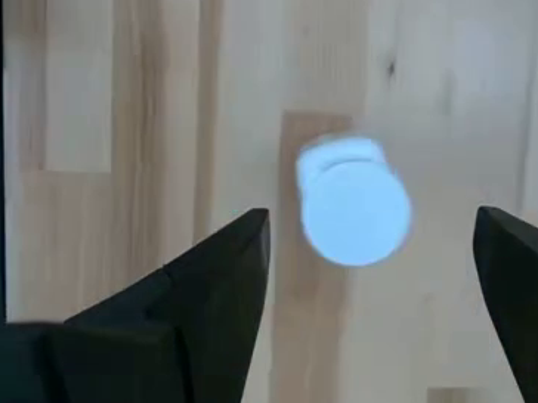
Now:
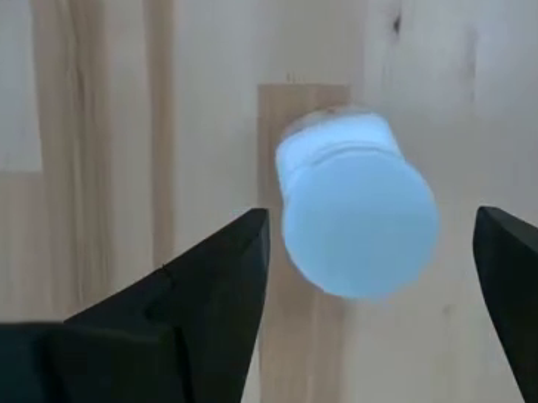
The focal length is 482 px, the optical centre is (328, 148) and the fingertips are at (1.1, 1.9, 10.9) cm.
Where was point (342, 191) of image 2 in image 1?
[345, 188]
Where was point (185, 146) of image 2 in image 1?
[223, 156]
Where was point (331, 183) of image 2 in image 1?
[339, 182]
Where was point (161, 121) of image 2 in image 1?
[206, 136]
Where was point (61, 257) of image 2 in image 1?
[119, 243]
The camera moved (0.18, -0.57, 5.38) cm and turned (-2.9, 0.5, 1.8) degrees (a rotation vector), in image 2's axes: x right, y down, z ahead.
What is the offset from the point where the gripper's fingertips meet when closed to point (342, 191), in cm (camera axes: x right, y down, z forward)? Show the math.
In image 1: (345, 188)
Lens distortion: small
Corrected for the turn = (345, 188) rotated by (2.9, -0.5, -1.8) degrees = (342, 163)
Parallax in y = 163 - 191 = -28 px
Pixels from centre = 163 - 148 = 15 px
Depth = (focal length * move down - pixels from centre * move ahead) / parallax = (482 * (-0.57) - 15 * 5.38) / (-28) = (-274.74 - 80.7) / (-28) = -355.44 / (-28) = 12.7 cm
Right of the camera = (x - centre x) * depth / focal length = (342 - 328) * 12.7 / 482 = 0.4 cm
Down from the camera = (y - centre y) * depth / focal length = (191 - 148) * 12.7 / 482 = 1.1 cm
Offset = (right, down, depth) - fingertips = (0.4, 1.1, 12.7) - (1.1, 1.9, 10.9) = (-0.7, -0.8, 1.8) cm
If I closed now, would that point be between the fingertips? no
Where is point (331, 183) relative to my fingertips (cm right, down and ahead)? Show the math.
In image 1: (339, 182)
Lens distortion: small
Corrected for the turn = (339, 182) rotated by (2.9, -0.5, -1.8) degrees = (335, 157)
Parallax in y = 157 - 183 = -26 px
Pixels from centre = 157 - 148 = 9 px
Depth = (focal length * move down - pixels from centre * move ahead) / parallax = (482 * (-0.57) - 9 * 5.38) / (-26) = (-274.74 - 48.42) / (-26) = -323.16 / (-26) = 12.4 cm
Right of the camera = (x - centre x) * depth / focal length = (331 - 328) * 12.4 / 482 = 0.1 cm
Down from the camera = (y - centre y) * depth / focal length = (183 - 148) * 12.4 / 482 = 0.9 cm
Offset = (right, down, depth) - fingertips = (0.1, 0.9, 12.4) - (1.1, 1.9, 10.9) = (-1.0, -1.0, 1.5) cm
If I closed now, would that point be between the fingertips? no
